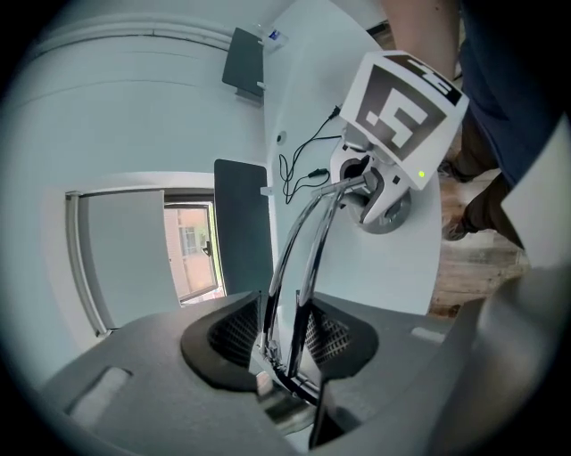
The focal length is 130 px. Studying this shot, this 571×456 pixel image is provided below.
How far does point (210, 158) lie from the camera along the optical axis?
504mm

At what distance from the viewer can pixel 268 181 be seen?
0.628m

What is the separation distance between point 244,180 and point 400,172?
0.527m

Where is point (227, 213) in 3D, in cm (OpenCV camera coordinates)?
(-21.4, -5.1, 49.0)

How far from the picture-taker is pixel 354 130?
9.7 centimetres

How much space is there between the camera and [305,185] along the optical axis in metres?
0.456

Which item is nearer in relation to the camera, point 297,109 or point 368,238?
point 368,238

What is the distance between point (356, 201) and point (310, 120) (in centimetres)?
41.1

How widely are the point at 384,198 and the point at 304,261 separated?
39.7 centimetres

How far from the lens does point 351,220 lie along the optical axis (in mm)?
341

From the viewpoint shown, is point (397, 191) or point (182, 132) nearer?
point (397, 191)

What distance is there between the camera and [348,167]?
0.160 metres

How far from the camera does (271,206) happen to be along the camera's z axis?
62.3cm

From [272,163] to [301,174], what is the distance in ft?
0.665

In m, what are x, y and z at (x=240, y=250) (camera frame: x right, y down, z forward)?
(-0.175, 0.098, 0.522)

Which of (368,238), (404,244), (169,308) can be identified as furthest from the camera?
(169,308)

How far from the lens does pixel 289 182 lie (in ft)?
1.700

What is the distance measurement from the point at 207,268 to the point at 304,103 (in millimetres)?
1194

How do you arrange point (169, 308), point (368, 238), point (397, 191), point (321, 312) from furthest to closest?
point (169, 308)
point (368, 238)
point (397, 191)
point (321, 312)

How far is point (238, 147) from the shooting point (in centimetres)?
58.2

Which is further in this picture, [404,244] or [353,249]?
[353,249]

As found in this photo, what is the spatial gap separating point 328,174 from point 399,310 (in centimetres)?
42.5

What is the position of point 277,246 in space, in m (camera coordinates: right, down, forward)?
(-0.034, 0.093, 0.628)
